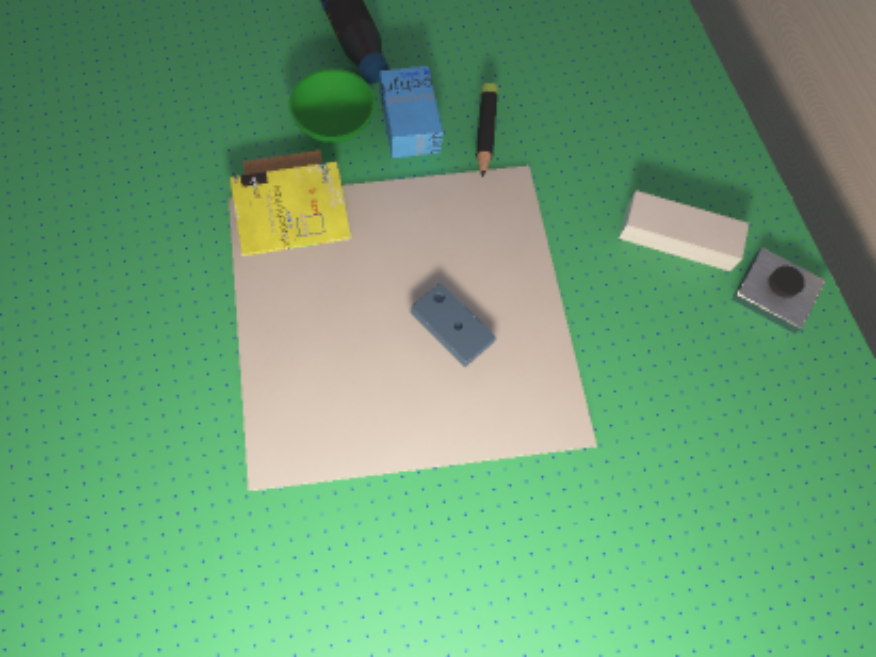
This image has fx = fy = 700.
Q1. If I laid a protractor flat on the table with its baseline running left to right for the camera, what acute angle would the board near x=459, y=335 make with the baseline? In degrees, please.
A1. 47

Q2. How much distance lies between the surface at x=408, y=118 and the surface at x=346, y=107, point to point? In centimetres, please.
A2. 8.1

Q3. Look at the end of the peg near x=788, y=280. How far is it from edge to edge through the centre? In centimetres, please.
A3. 3.1

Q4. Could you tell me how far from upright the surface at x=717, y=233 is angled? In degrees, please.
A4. 90

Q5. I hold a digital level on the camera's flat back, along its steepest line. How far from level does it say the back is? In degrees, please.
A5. 24

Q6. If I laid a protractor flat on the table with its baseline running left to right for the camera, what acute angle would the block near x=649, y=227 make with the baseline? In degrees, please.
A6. 17

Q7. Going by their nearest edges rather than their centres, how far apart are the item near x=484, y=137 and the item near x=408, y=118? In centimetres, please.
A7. 3.7

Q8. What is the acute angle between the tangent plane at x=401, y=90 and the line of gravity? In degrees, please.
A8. 90

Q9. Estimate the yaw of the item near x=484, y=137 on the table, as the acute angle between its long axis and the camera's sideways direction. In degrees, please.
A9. 85

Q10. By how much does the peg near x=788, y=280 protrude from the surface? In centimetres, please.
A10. 0.7

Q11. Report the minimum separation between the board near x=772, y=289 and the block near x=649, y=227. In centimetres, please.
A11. 1.4

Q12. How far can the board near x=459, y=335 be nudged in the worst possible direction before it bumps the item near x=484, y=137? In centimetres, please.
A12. 13.2

